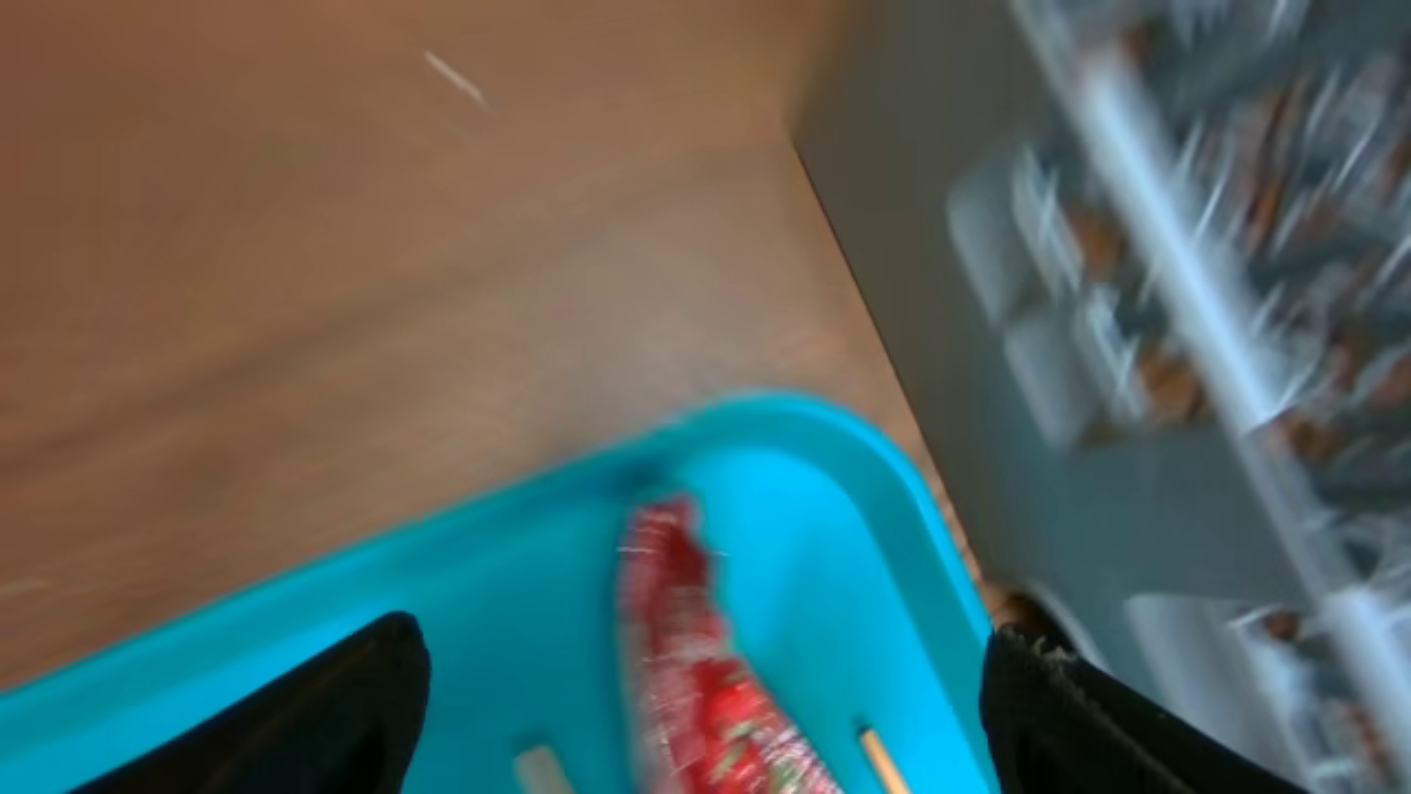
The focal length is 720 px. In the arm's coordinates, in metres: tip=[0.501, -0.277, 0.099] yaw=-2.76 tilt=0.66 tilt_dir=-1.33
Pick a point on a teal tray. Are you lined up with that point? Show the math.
Teal tray: at (849, 598)
Going straight down, the gripper lands at: (669, 604)
Offset right in the picture ~ 0.052 m
Offset up in the picture ~ -0.002 m
Picture right, in the arm's axes = (cos(yaw), sin(yaw)) = (cos(-2.76), sin(-2.76)) = (-0.928, -0.372)
Picture up, in the arm's axes = (-sin(yaw), cos(yaw)) = (0.372, -0.928)
Move = offset right * picture right + offset up * picture up = 0.052 * (-0.928, -0.372) + (-0.002) * (0.372, -0.928) = (-0.049, -0.017) m
Target = tip + move = (0.501, -0.277) + (-0.049, -0.017) = (0.452, -0.294) m
Distance to move = sqrt((-0.049)**2 + (-0.017)**2) = 0.052 m
Lined up (within 0.02 m)? 0.052 >= 0.02, so no
